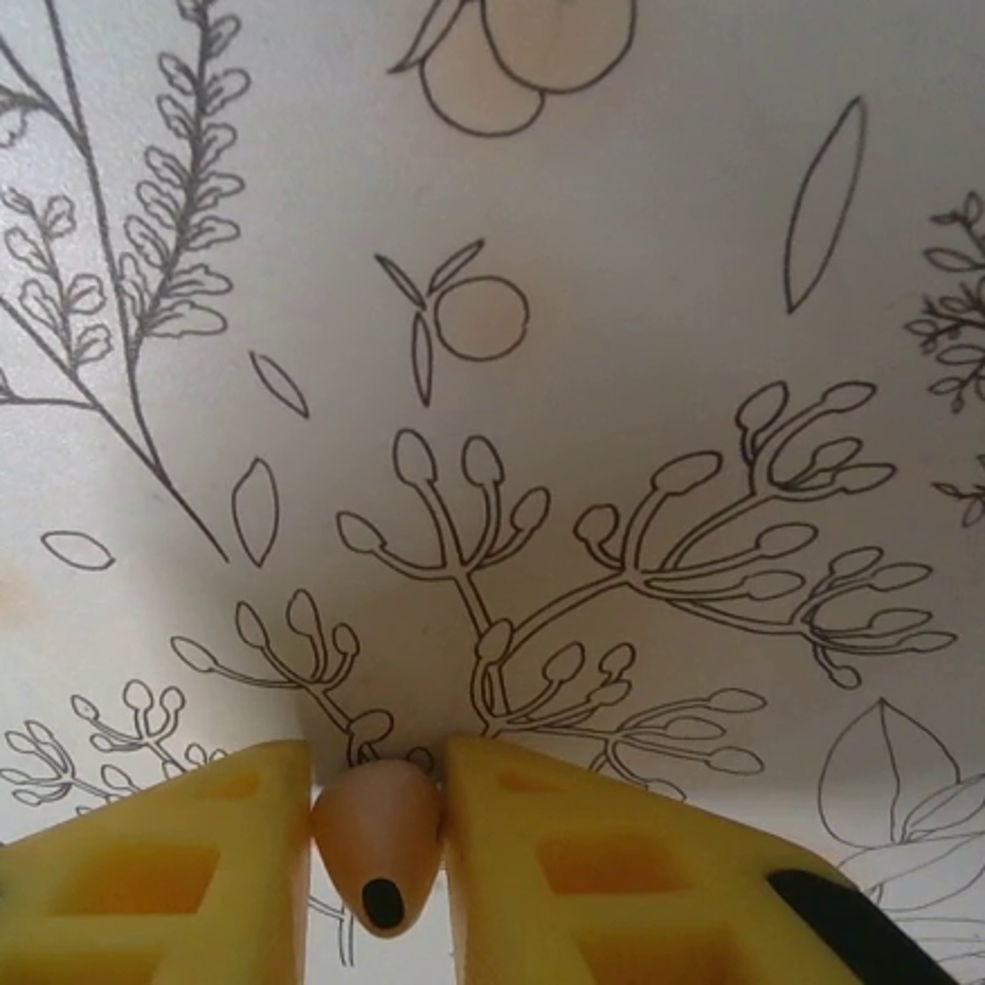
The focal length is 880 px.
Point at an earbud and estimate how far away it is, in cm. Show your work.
Pixel: (376, 817)
Edge pixels: (357, 767), (417, 918)
Span in pixels = sqrt((417 - 357)^2 + (918 - 767)^2) = 162 px
Actual span ≈ 1.5 cm
Depth = focal length * actual span / span in pixels = 880 * 1.5 / 162 = 8.1 cm
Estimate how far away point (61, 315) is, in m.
0.07
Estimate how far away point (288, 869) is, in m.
0.07
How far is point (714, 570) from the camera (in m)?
0.07
